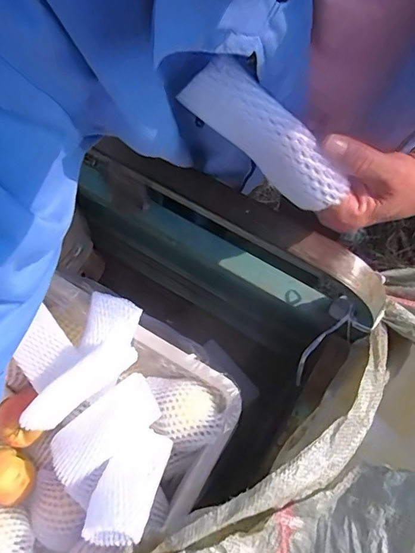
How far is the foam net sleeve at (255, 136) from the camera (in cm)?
30.6
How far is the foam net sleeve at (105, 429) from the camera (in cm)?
50.6
